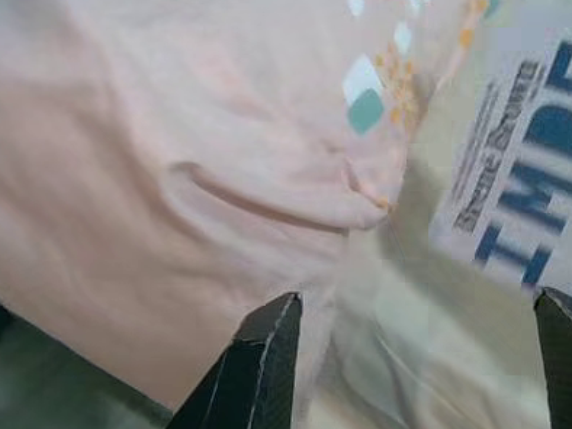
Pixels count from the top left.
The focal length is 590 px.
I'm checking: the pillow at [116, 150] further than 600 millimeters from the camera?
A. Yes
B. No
B.

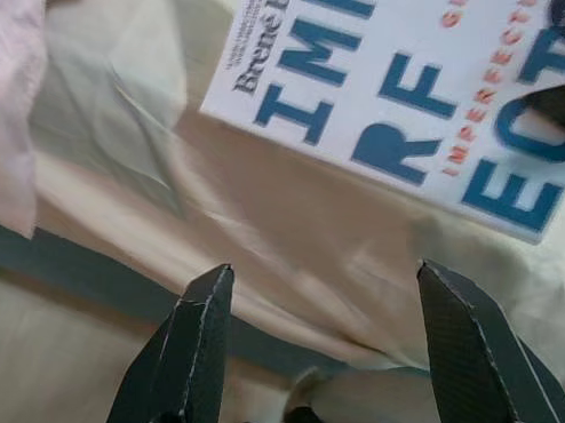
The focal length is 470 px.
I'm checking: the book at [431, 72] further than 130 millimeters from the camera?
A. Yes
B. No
A.

